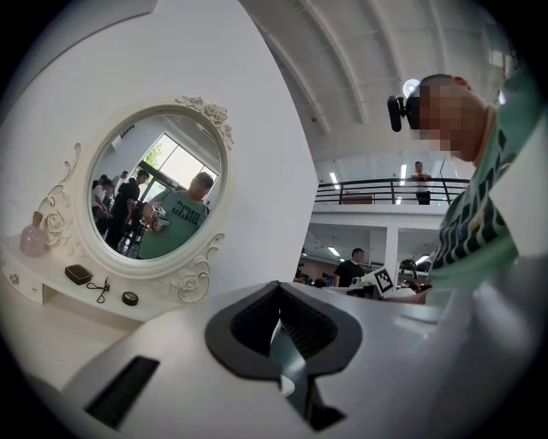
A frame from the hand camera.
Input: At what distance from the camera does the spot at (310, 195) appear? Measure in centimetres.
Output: Depth: 118 cm.
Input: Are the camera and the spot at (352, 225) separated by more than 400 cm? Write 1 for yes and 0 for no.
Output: 0
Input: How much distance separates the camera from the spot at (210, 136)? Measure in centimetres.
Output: I'd estimate 46 cm.
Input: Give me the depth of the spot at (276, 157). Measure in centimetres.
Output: The camera is 76 cm from the spot at (276, 157).
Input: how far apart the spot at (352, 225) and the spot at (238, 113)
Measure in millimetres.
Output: It comes to 2857 mm.
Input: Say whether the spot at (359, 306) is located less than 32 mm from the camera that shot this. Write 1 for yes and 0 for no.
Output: 0
